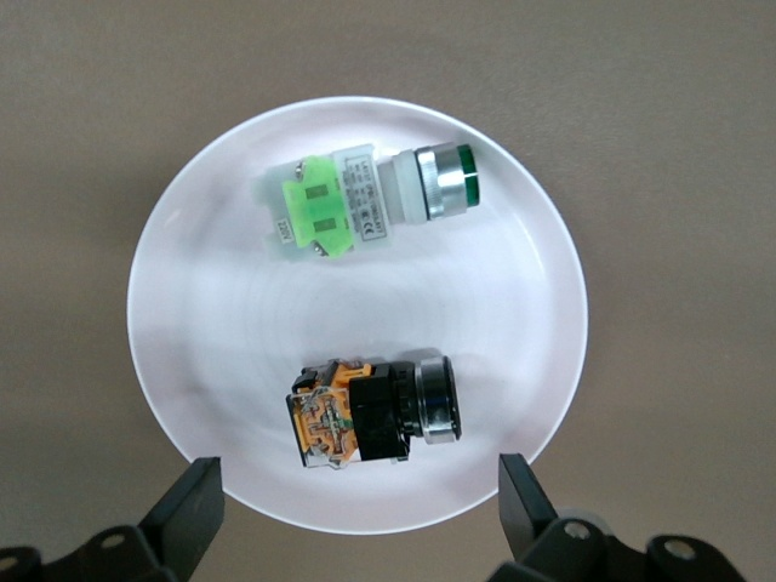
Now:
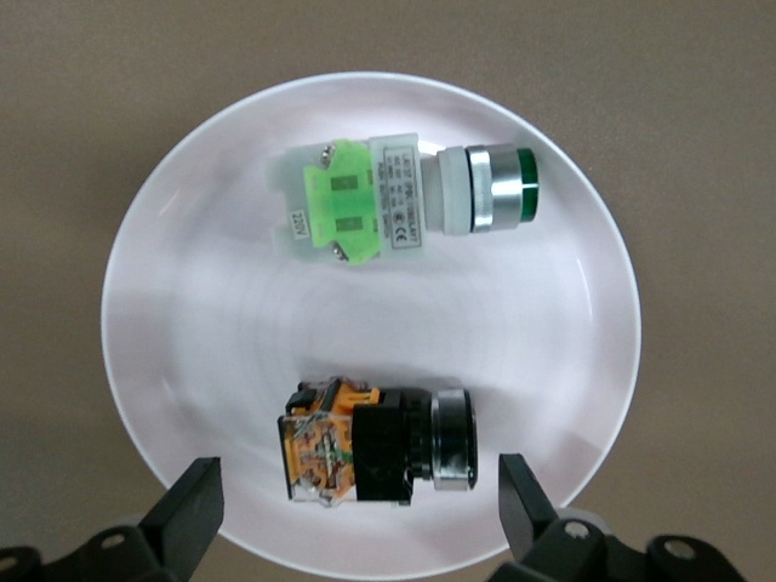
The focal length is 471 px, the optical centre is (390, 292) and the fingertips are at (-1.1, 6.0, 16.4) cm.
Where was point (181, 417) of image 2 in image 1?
[204, 410]
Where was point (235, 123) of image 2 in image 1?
[222, 152]
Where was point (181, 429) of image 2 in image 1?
[205, 420]
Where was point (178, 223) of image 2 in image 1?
[184, 242]
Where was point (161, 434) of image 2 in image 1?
[190, 426]
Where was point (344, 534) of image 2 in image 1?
[355, 492]
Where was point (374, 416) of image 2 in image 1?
[368, 386]
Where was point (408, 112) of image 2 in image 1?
[365, 125]
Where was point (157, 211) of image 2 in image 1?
[165, 234]
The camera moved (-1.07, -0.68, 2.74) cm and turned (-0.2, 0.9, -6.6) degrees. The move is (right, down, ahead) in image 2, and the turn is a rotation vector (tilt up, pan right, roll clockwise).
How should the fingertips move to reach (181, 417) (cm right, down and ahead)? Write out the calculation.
Match in image 1: (204, 410)
Lens distortion: small
Without the rotation = (204, 410) rotated by (0.2, -0.9, 6.6) degrees = (183, 386)
Disparity in y = 386 - 417 = -31 px
Pixels from centre = 386 - 292 = 94 px
Depth = (focal length · move down - pixels from centre · move ahead) / disparity = (471 · (-0.68) - 94 · 2.74) / (-31) = (-320.28 - 257.56) / (-31) = -577.84 / (-31) = 18.6 cm
Right of the camera = (x - centre x) · depth / focal length = (181 - 390) · 18.6 / 471 = -8.3 cm
Down from the camera = (y - centre y) · depth / focal length = (417 - 292) · 18.6 / 471 = 4.9 cm
From the fingertips = (right, down, depth) - fingertips = (-8.3, 4.9, 18.6) - (-1.1, 6.0, 16.4) = (-7.2, -1.1, 2.2) cm
Is that point where the fingertips would close? no
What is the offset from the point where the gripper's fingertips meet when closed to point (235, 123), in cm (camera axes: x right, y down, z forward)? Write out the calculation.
Match in image 1: (222, 152)
Lens distortion: small
Without the rotation = (222, 152) rotated by (0.2, -0.9, 6.6) degrees = (231, 130)
Disparity in y = 130 - 123 = 7 px, too small to triangulate
Depth by eye ≈ 14.5 cm
Right of the camera = (x - centre x) · depth / focal length = (235 - 390) · 14.5 / 471 = -4.8 cm
Down from the camera = (y - centre y) · depth / focal length = (123 - 292) · 14.5 / 471 = -5.2 cm
From the fingertips = (right, down, depth) - fingertips = (-4.8, -5.2, 14.5) - (-1.1, 6.0, 16.4) = (-3.7, -11.2, -1.9) cm
Is that point where the fingertips would close? no
